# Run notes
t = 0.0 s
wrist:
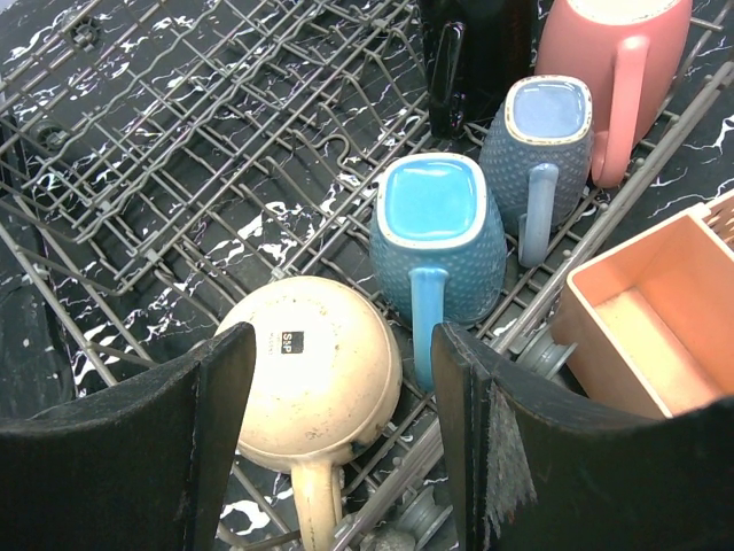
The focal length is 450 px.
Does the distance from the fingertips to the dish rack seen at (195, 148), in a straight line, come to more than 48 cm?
No.

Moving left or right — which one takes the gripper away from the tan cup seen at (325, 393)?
right

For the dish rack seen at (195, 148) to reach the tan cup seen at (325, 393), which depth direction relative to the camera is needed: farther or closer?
closer

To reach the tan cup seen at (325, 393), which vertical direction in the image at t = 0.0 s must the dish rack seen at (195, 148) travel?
down

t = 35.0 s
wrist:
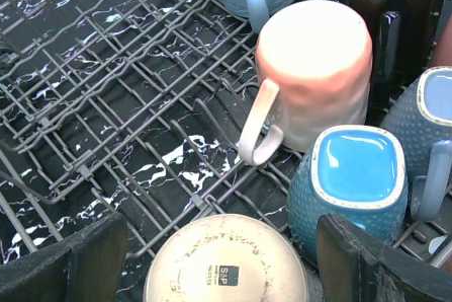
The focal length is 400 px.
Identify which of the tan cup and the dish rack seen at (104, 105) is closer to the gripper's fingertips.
tan cup

